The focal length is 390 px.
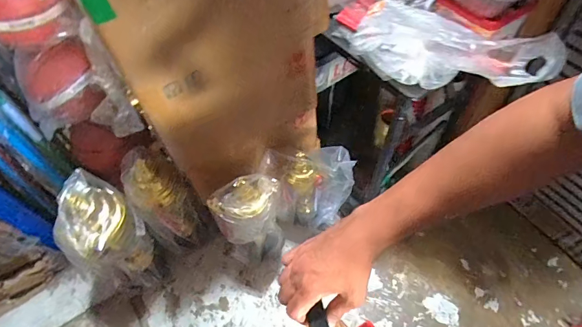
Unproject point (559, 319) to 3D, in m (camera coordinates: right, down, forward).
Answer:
(0.899, 0.524, 1.291)

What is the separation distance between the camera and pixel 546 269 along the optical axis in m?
1.391

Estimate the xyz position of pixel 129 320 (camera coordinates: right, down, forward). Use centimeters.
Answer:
(-56.3, 54.5, 133.9)

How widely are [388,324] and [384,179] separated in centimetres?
49.4

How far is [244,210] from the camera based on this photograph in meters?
1.099

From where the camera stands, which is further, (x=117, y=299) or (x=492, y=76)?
(x=117, y=299)

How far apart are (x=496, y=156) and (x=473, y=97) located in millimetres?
927

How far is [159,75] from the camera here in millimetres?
790

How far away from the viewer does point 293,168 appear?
1.181 meters

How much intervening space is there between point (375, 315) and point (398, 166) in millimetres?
522

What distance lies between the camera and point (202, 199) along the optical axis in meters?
1.246

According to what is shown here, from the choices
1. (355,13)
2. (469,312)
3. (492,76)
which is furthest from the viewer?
(469,312)

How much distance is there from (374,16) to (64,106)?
83.4 centimetres

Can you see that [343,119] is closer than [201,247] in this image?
No

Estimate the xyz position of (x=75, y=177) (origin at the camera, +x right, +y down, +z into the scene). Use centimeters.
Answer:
(-59.8, 3.9, 107.0)

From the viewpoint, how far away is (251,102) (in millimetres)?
1095

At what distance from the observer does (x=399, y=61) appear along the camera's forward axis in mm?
912

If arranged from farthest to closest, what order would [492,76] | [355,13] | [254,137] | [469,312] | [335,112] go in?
[335,112] > [469,312] > [254,137] > [355,13] > [492,76]

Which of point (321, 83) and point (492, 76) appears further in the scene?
point (321, 83)

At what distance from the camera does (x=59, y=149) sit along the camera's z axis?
1.223m

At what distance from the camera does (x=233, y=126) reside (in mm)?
1139

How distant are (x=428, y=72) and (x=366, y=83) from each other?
1.962ft

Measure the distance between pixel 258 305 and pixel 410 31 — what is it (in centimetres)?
102.0
